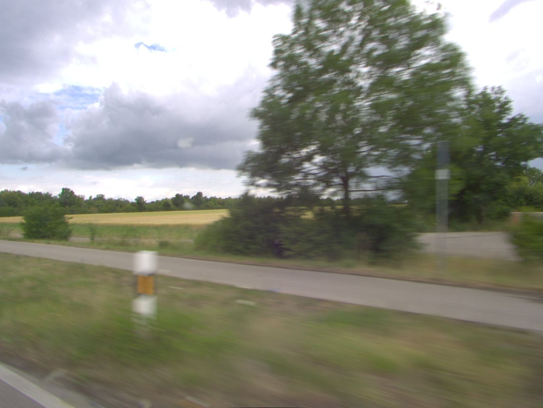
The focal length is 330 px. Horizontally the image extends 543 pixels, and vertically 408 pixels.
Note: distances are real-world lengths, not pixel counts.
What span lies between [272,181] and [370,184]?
118 inches

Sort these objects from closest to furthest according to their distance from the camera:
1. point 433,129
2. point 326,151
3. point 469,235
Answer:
point 326,151
point 433,129
point 469,235

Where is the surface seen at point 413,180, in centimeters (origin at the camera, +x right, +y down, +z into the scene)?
(400, -65, 945)

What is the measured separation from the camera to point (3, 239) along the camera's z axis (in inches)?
689

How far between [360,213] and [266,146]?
13.0 feet

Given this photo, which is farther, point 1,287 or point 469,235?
point 469,235

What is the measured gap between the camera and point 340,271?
26.7 ft

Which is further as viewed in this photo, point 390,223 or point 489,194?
point 489,194

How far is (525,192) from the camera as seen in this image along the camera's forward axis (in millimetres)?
55926

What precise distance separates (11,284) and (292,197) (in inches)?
295

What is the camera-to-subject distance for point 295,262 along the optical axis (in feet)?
31.1

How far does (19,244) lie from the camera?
14.8 metres

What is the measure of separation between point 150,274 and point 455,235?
58.6 ft

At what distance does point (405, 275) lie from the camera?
297 inches

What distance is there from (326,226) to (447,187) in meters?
3.48

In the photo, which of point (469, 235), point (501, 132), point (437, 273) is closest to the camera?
point (437, 273)

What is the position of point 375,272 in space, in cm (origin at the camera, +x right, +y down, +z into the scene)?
(242, 153, 778)

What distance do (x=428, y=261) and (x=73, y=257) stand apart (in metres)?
11.1

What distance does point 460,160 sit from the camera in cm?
2271

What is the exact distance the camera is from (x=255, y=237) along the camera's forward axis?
11410 mm

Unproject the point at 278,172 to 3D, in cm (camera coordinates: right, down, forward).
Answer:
(22, -93, 1029)

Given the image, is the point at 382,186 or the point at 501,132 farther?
the point at 501,132

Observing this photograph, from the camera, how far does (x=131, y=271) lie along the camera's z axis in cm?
818
